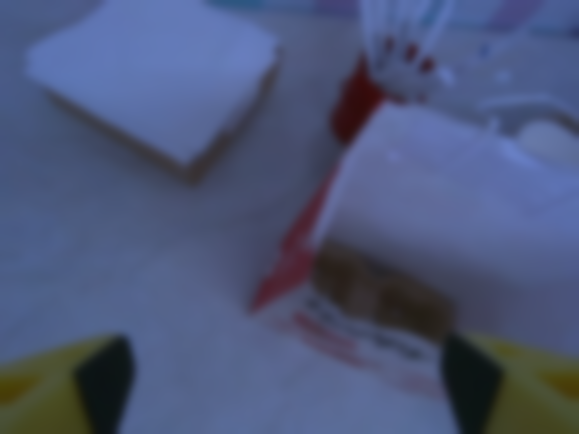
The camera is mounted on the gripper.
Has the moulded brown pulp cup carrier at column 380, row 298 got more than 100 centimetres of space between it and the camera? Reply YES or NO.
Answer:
NO.
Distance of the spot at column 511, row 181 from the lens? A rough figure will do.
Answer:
Its depth is about 22 centimetres.
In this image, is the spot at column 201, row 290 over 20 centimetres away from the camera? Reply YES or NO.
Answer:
YES.
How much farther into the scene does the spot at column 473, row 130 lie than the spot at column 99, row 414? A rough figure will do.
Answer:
The spot at column 473, row 130 is 12 centimetres farther back.
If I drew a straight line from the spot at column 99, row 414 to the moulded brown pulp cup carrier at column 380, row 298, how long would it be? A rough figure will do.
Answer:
They're about 37 centimetres apart.
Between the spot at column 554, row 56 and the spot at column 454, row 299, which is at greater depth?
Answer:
I think the spot at column 554, row 56.
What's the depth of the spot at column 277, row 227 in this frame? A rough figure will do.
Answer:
The camera is 43 centimetres from the spot at column 277, row 227.
